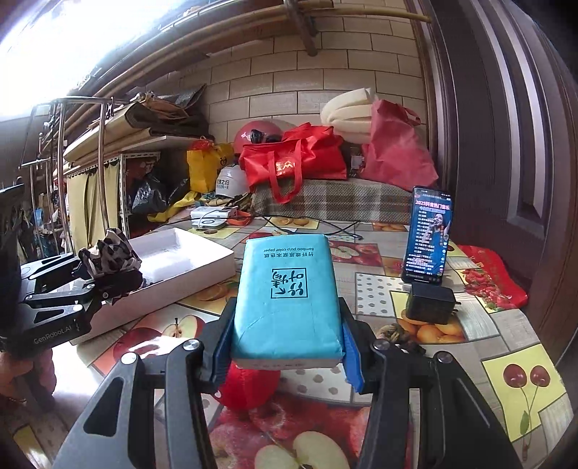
Taking 23 cm as the threshold, is the cloth at (108, 253) beyond it from the camera? Reply YES or NO.
Answer:
NO
Taking 20 cm as the threshold, is the phone at (428, 235) beyond it from the camera? Reply YES or NO.
Answer:
YES
Taking 26 cm as the threshold, is the plush apple at (249, 388) beyond it from the camera? Reply YES or NO.
Answer:
NO
